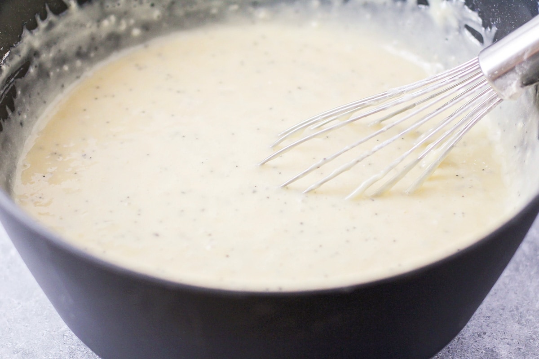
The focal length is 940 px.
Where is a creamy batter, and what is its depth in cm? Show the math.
Pixel: (209, 145)
Endpoints: (28, 145), (504, 186)
Span in the image = √((504 − 28)² + (186 − 145)²) = 478 px
True span ≈ 21.5 cm
Distance = focal length × true span ÷ span in the image = 940 × 21.5 ÷ 478 = 42.3 cm
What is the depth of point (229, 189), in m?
0.408
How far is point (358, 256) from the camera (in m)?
0.380
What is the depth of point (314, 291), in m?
0.306
